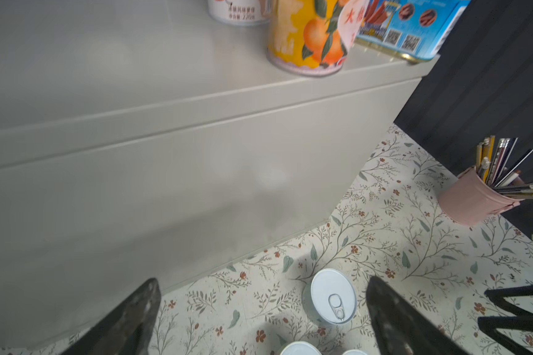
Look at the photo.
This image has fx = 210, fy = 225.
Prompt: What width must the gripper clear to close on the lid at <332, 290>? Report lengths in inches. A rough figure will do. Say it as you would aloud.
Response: three inches

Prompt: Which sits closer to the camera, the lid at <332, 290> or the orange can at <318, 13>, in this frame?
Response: the orange can

